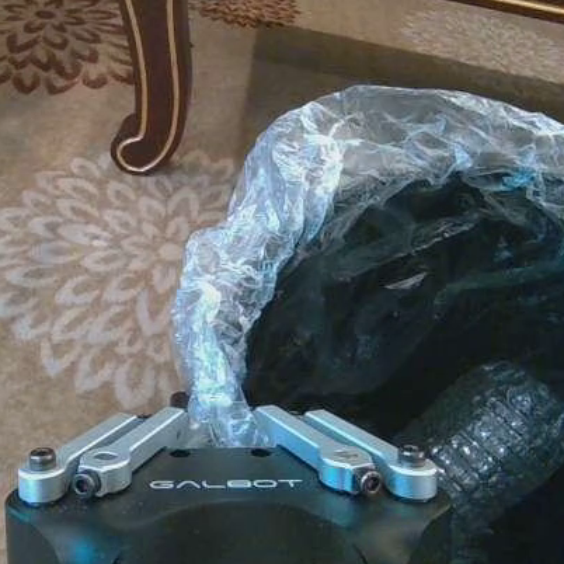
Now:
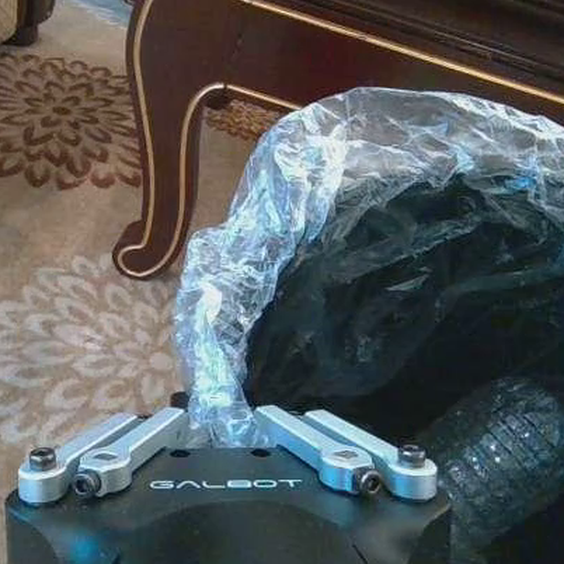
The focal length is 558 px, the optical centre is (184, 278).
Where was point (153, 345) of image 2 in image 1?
[162, 237]
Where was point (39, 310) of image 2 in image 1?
[42, 213]
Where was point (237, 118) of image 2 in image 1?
[233, 5]
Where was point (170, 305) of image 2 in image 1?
[176, 197]
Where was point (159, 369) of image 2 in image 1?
[169, 259]
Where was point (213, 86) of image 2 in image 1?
out of view
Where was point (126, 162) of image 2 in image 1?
[118, 60]
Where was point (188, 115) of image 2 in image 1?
out of view
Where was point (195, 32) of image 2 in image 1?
out of view
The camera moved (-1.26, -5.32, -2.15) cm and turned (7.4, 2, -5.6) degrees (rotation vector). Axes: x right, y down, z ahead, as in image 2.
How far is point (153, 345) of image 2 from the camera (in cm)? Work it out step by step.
In image 1: (162, 237)
Lens distortion: small
Corrected for the turn = (162, 237) rotated by (-7.4, -2, 5.6) degrees = (143, 306)
Parallax in y = 306 − 345 = -39 px
Pixels from centre = 306 − 278 = 28 px
Depth = (focal length × move down − pixels from centre × move ahead) ÷ parallax = (558 × (-5.32) − 28 × (-2.15)) ÷ (-39) = (-2968.56 − (-60.2)) ÷ (-39) = -2908.36 ÷ (-39) = 74.6 cm
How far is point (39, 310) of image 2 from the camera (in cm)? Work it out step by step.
In image 1: (42, 213)
Lens distortion: small
Corrected for the turn = (42, 213) rotated by (-7.4, -2, 5.6) degrees = (26, 270)
Parallax in y = 270 − 310 = -40 px
Pixels from centre = 270 − 278 = -8 px
Depth = (focal length × move down − pixels from centre × move ahead) ÷ parallax = (558 × (-5.32) − (-8) × (-2.15)) ÷ (-40) = (-2968.56 − 17.2) ÷ (-40) = -2985.76 ÷ (-40) = 74.6 cm
